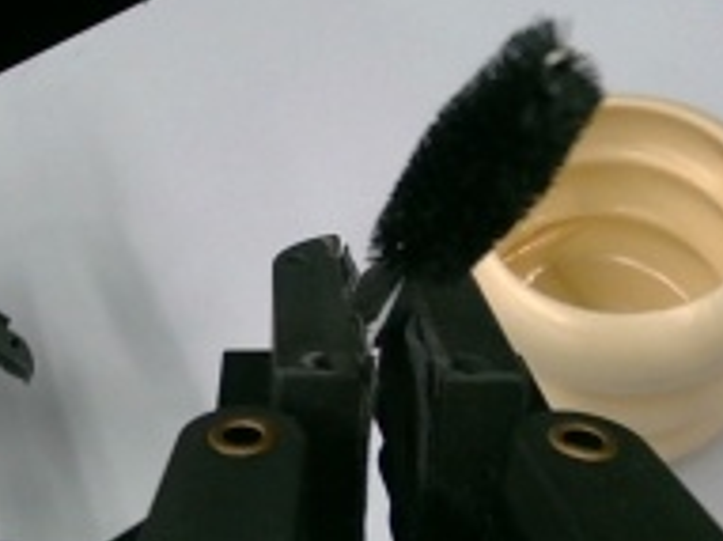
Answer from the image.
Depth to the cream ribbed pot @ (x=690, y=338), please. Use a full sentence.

Along the camera's viewing axis, the cream ribbed pot @ (x=690, y=338) is 9.2 inches out.

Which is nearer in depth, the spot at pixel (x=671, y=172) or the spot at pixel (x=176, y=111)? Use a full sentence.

Of the spot at pixel (x=671, y=172) and the spot at pixel (x=176, y=111), the lower depth value goes to the spot at pixel (x=671, y=172).

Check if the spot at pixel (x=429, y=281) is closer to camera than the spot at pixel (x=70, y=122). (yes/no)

yes

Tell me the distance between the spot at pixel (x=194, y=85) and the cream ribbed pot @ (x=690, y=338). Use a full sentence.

distance from the spot at pixel (x=194, y=85) to the cream ribbed pot @ (x=690, y=338) is roughly 12.5 inches

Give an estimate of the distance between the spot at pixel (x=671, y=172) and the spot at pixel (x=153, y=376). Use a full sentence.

distance from the spot at pixel (x=671, y=172) to the spot at pixel (x=153, y=376) is roughly 8.9 inches

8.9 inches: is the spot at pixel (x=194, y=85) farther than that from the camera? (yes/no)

yes

